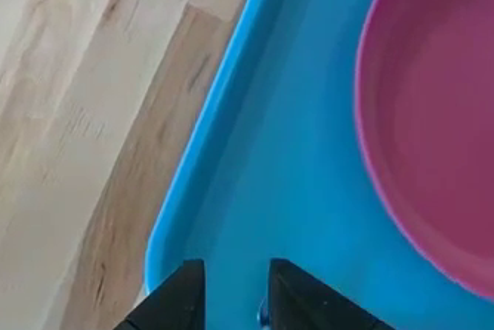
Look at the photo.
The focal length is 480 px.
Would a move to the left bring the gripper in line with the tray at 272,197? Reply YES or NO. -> NO
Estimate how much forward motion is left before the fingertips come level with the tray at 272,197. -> 7.3 in
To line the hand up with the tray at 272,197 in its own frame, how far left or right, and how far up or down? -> 1.4 in right, 1.8 in down
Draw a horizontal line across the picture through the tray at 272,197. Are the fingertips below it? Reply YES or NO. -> YES
